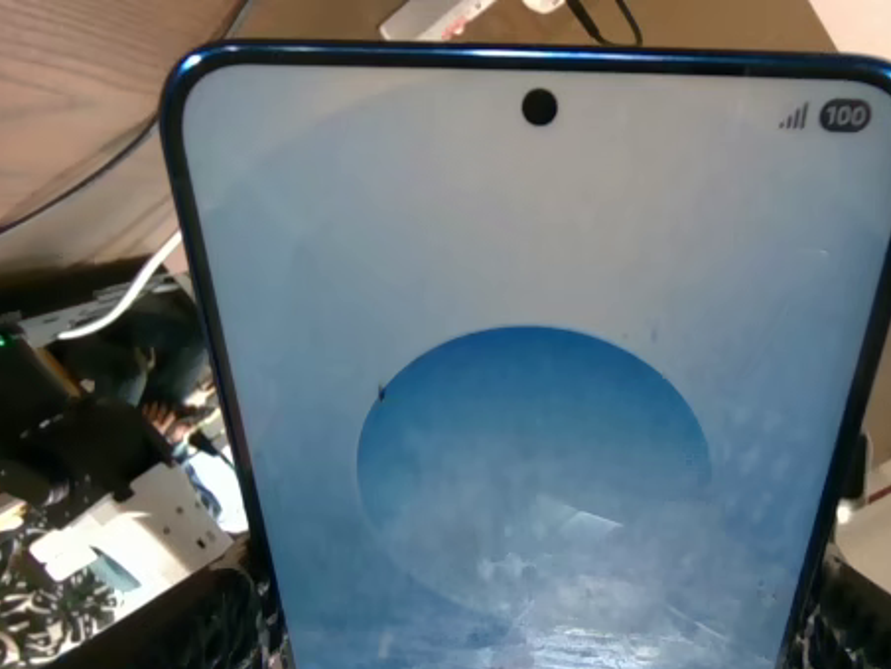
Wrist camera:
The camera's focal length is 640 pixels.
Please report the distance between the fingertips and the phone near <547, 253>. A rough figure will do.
Roughly 2 in.
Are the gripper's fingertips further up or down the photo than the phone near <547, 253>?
Down.
